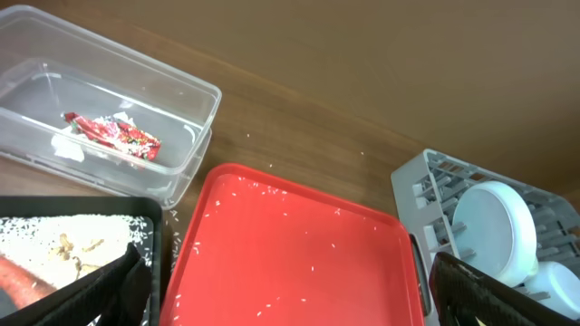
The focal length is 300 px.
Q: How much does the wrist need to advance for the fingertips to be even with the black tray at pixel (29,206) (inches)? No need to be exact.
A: Approximately 9in
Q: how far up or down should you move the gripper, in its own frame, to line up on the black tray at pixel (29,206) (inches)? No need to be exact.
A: 5in down
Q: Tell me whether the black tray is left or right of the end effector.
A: Left
